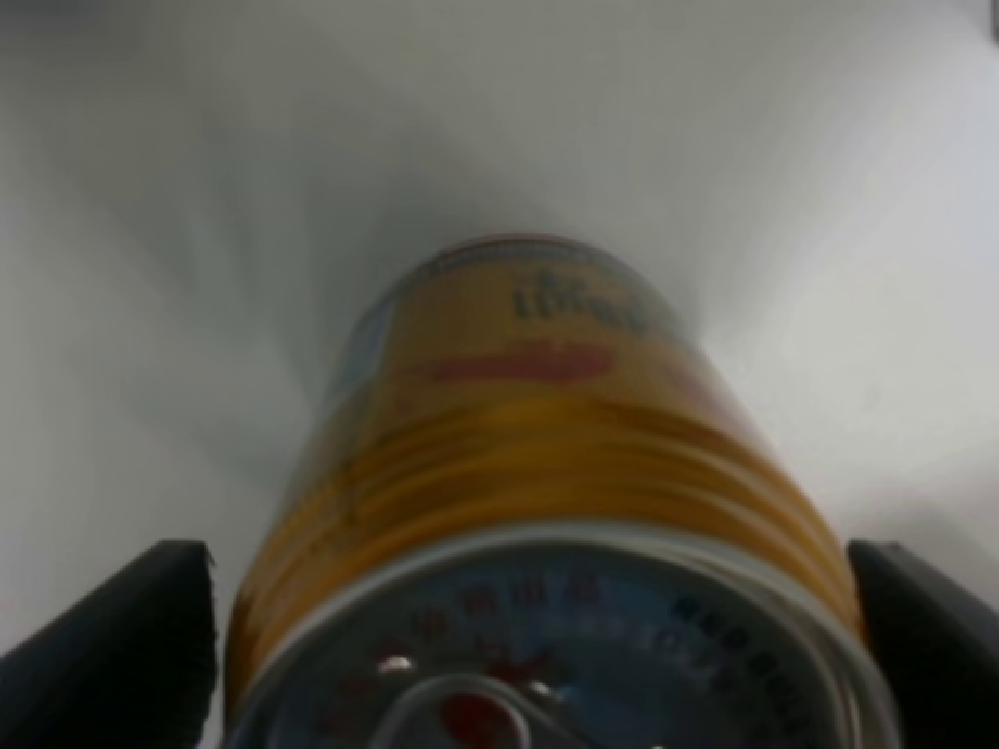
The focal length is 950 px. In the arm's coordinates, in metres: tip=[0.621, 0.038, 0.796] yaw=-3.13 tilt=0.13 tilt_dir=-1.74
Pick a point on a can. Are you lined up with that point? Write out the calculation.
Can: at (522, 394)
Spot straight below the gripper: (502, 475)
Offset right in the image ≈ -0.003 m
Offset up in the image ≈ 0.035 m
Image right, in the arm's axes = (cos(yaw), sin(yaw)) = (cos(-3.13), sin(-3.13)) = (-1.000, -0.012)
Image up, in the arm's axes = (-sin(yaw), cos(yaw)) = (0.012, -1.000)
Move = offset right × image right + offset up × image up = -0.003 × (-1.000, -0.012) + 0.035 × (0.012, -1.000) = (0.003, -0.035) m
New position = tip + move = (0.621, 0.038) + (0.003, -0.035) = (0.624, 0.003) m
Distance to move = √(0.003² + (-0.035)²) = 0.035 m
Lined up (within 0.02 m)? 0.035 ≥ 0.02, so no
